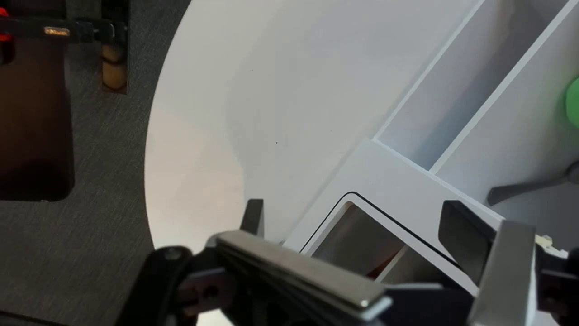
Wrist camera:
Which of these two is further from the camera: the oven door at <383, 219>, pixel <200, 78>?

pixel <200, 78>

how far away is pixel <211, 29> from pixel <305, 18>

114 mm

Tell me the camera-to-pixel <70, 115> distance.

360 mm

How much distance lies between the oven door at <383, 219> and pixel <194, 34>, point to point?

293 mm

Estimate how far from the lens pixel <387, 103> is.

473 mm

